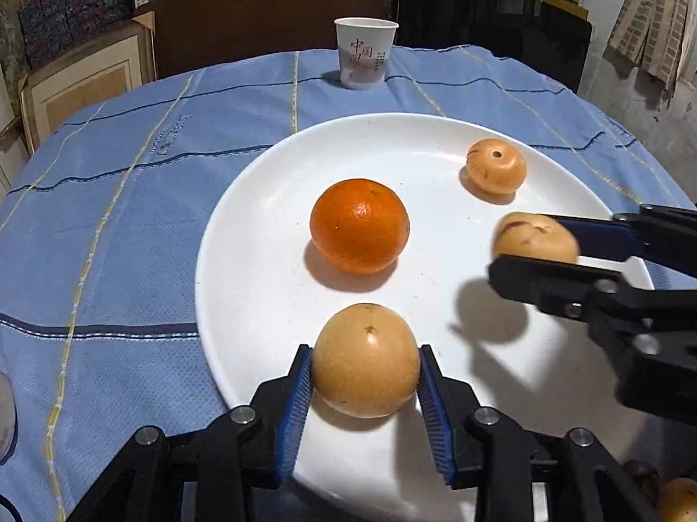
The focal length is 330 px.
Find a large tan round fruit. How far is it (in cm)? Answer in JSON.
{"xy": [366, 361], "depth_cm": 9.9}
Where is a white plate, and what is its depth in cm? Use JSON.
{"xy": [266, 295], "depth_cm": 14.7}
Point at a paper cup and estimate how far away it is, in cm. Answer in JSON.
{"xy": [363, 39], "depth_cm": 28.3}
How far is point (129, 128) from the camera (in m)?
0.28
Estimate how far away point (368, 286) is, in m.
0.16
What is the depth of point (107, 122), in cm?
29.3
